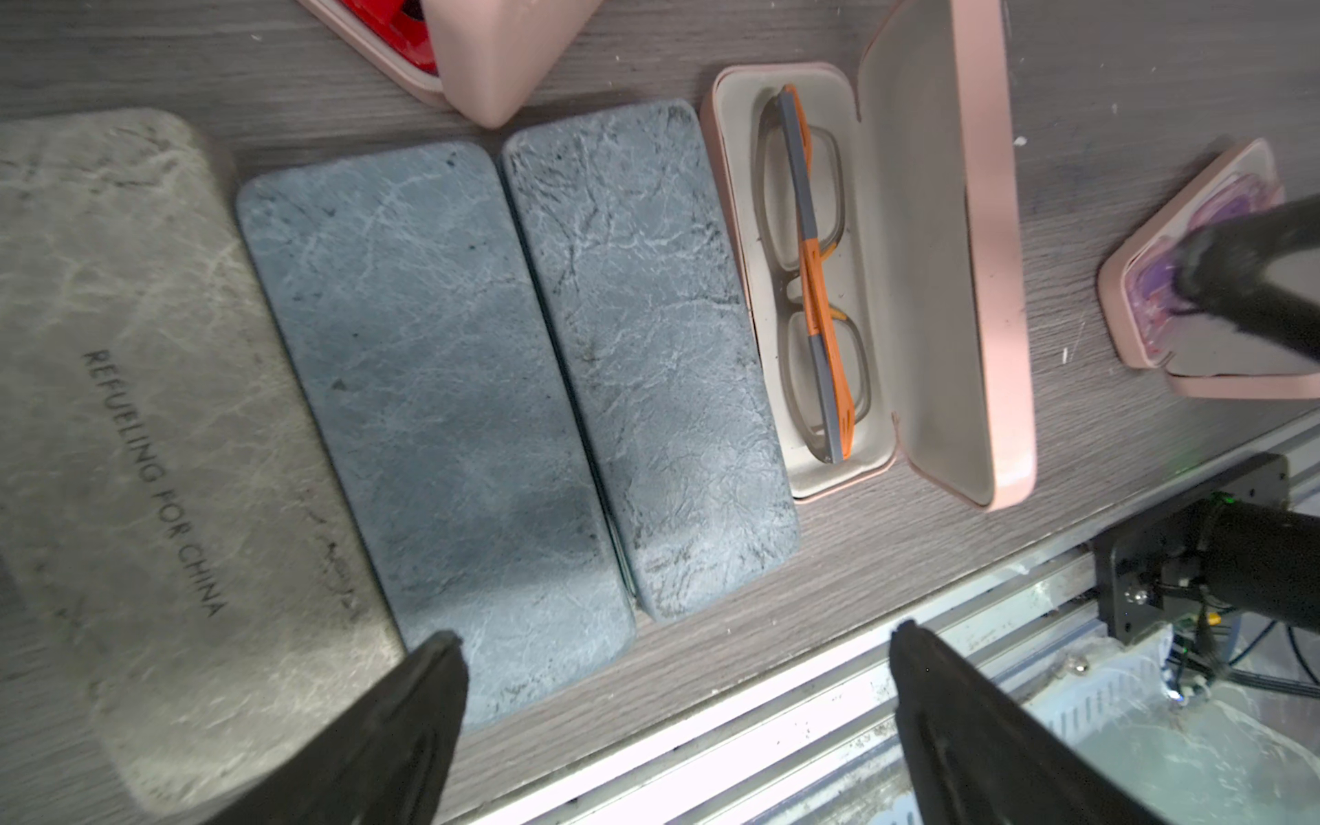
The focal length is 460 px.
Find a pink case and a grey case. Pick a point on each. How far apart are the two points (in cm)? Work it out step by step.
Pink case: at (497, 41), depth ≈ 10.2 cm
Grey case: at (612, 184), depth ≈ 14.4 cm
Offset across the image ≈ 2.3 cm
Depth offset = 14.4 − 10.2 = 4.2 cm
Total distance = √(offset across the image² + depth offset²) = √(2.3² + 4.2²) = 4.8 cm
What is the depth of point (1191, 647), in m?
0.320
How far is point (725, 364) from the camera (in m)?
0.158
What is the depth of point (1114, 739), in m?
0.299
